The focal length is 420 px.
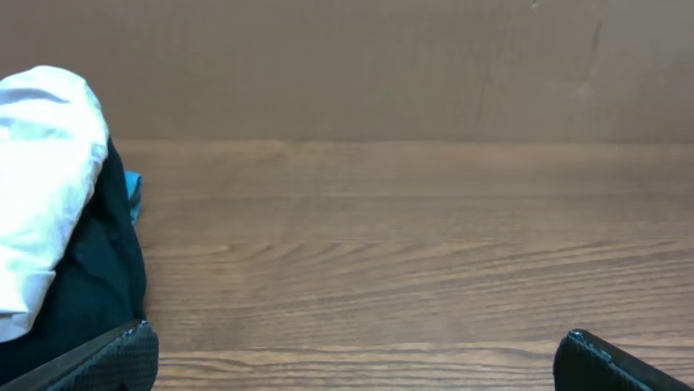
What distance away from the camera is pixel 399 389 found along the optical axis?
0.883ft

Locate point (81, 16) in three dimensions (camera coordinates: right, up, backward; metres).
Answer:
(-0.329, 0.222, -0.529)

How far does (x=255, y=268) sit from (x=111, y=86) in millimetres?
375

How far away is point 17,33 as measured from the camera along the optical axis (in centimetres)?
53.6

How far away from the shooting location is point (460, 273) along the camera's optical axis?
367 millimetres

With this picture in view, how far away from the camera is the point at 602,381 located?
0.077 meters

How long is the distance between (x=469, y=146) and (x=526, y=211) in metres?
0.179

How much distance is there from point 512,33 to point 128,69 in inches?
20.20

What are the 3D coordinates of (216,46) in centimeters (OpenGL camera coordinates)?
(-16.9, 19.4, -55.2)

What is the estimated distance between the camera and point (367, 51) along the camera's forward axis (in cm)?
56.1

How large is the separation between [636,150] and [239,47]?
58.4 centimetres

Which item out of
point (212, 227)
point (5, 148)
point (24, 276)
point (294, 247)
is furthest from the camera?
point (212, 227)

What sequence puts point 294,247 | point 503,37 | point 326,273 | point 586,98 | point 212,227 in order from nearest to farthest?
1. point 326,273
2. point 294,247
3. point 212,227
4. point 503,37
5. point 586,98

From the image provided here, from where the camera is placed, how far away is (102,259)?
0.282 meters

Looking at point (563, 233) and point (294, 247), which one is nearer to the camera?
point (294, 247)

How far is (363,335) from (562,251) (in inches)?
8.64

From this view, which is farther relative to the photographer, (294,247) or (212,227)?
(212,227)

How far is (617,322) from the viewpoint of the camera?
0.319m

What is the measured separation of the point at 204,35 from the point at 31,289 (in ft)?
1.342

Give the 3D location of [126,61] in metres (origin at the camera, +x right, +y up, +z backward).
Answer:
(-0.288, 0.175, -0.558)

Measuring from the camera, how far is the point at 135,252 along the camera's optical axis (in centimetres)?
32.2

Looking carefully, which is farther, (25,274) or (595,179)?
(595,179)

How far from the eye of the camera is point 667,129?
0.633 metres
